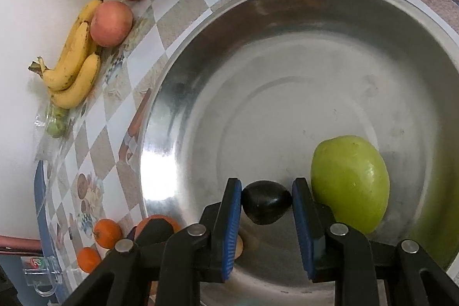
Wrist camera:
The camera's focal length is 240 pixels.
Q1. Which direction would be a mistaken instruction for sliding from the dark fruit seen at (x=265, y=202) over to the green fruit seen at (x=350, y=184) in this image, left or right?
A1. Left.

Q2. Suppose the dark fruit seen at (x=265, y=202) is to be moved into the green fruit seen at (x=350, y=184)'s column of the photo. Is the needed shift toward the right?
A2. Yes.

